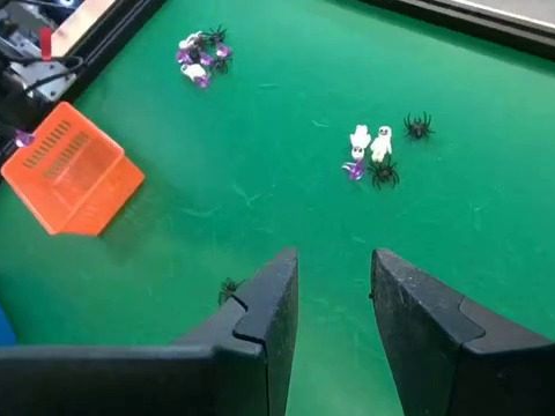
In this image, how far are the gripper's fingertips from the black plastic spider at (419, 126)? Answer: 28.9 centimetres
